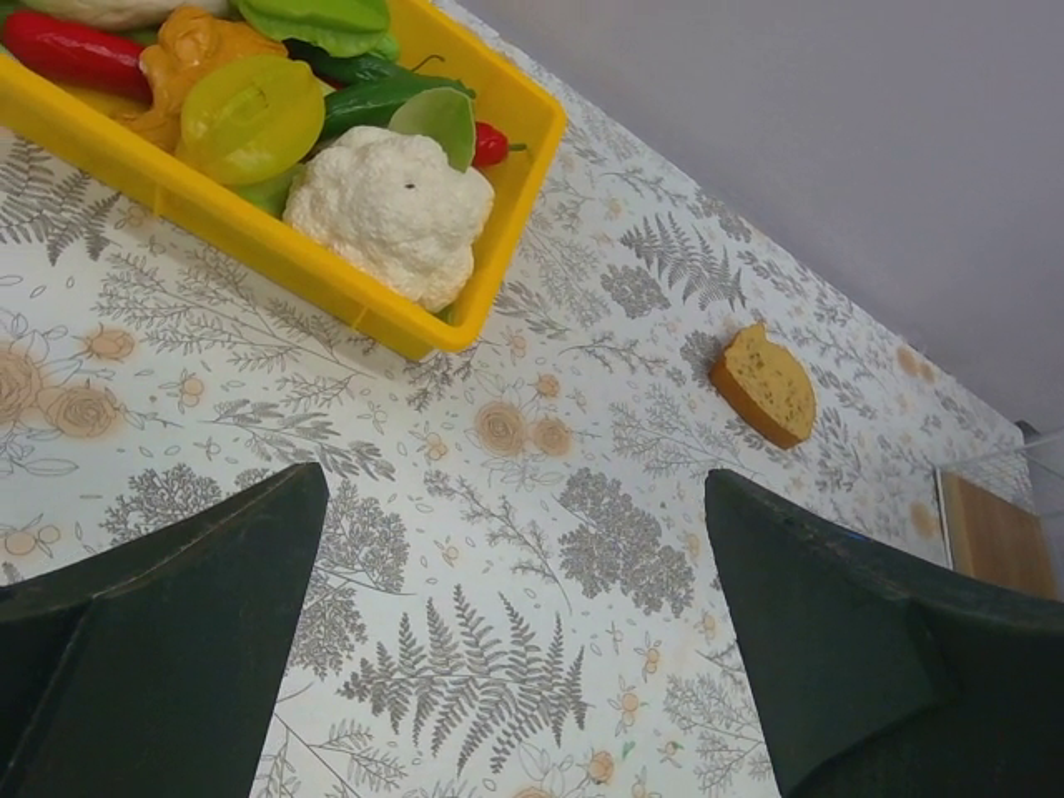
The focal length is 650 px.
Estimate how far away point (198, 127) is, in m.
0.321
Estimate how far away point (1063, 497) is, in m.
0.801
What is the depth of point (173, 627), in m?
0.086
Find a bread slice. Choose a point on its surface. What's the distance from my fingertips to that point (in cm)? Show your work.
Where the fingertips would meet: at (512, 484), depth ≈ 14.9 cm
Bread slice: at (758, 378), depth ≈ 57.0 cm
Ahead = object depth - fingertip depth = 57.0 - 14.9 = 42.1 cm
Right of the fingertips ≈ 21.2 cm
Down from the fingertips ≈ -4.2 cm
Distance = √(ahead² + right² + down²) = √(42.1² + 21.2² + (-4.2)²) = 47.3 cm
